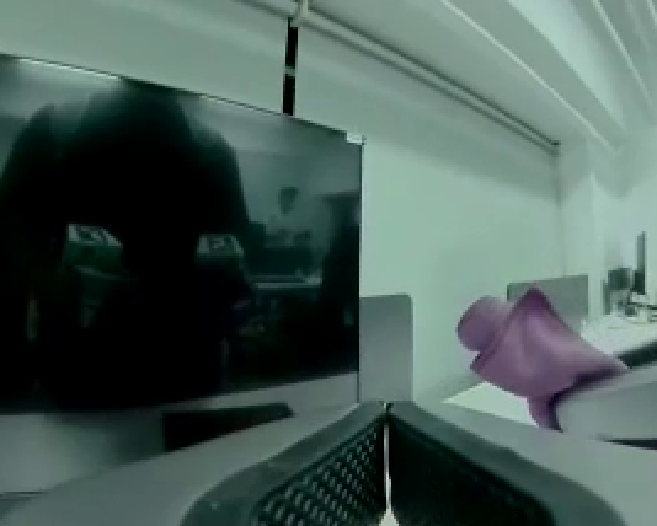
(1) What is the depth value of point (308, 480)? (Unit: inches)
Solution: 3.0
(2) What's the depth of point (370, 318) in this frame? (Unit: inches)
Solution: 24.6
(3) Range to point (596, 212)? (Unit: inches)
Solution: 68.3
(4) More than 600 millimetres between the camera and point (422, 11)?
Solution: Yep.
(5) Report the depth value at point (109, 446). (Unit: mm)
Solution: 283
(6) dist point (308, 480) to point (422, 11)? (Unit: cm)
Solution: 115.0
